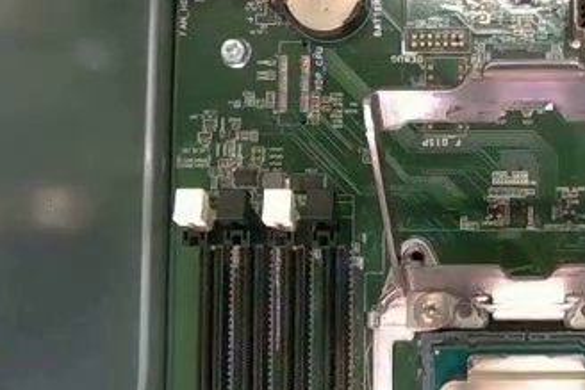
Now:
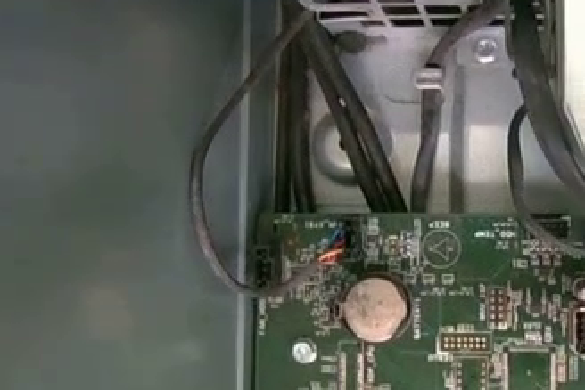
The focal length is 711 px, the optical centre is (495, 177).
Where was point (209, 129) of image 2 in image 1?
out of view
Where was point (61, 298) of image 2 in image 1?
out of view
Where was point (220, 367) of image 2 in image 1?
[120, 39]
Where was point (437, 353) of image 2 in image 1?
[403, 53]
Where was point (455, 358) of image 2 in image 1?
[425, 60]
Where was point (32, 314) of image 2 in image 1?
out of view
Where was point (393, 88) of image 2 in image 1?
out of view
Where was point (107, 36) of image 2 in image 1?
out of view
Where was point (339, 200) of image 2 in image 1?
out of view
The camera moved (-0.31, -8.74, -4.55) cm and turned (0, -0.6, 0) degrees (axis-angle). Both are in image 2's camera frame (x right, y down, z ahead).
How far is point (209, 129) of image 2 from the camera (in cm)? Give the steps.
Same point in image 1: out of view, so can't triangulate
Depth ≈ 19.4 cm
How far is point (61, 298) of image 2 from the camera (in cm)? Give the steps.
Same point in image 1: out of view, so can't triangulate
Depth ≈ 12.9 cm
